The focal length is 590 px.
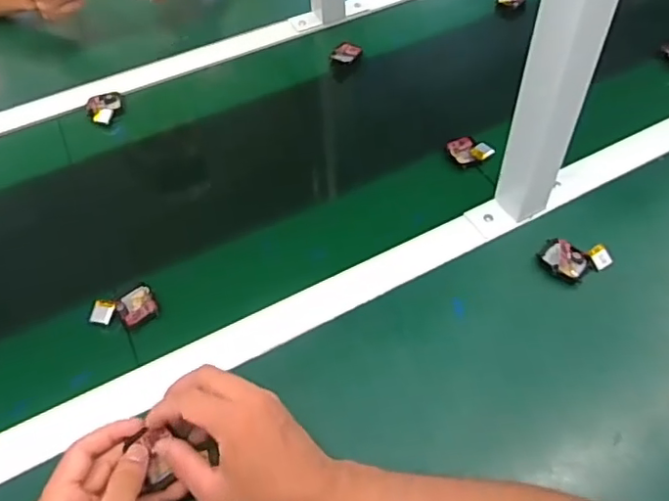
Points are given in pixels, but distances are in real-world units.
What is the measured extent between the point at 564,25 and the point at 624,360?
28.8cm

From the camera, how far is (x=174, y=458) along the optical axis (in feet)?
1.380

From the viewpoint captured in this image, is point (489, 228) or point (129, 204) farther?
point (129, 204)

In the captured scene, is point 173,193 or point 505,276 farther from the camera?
point 173,193

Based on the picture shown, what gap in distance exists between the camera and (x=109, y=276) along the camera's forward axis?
3.686 feet

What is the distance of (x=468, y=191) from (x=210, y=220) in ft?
2.447

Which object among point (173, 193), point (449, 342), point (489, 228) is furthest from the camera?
point (173, 193)

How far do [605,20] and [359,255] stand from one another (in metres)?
0.322

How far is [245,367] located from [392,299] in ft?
0.476

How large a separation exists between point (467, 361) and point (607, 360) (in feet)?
0.398

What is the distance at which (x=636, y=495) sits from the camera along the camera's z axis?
0.450m

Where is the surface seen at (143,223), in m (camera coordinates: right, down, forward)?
(-0.375, -0.057, 1.157)

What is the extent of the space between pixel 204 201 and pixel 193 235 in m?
0.076

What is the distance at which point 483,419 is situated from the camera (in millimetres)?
494

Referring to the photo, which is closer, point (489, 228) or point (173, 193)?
point (489, 228)

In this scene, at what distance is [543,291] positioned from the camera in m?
0.549

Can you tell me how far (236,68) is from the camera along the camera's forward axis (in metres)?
0.875

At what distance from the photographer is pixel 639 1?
1.329 meters

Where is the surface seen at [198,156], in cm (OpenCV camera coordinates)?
(-27.9, -19.7, 119.2)

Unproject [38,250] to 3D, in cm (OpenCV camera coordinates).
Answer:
(-51.3, -0.5, 103.0)

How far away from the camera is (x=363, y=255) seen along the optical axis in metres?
0.626

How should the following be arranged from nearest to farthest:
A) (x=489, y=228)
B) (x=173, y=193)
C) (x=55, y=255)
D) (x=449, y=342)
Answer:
(x=449, y=342) → (x=489, y=228) → (x=55, y=255) → (x=173, y=193)

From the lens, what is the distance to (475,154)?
2.136 ft
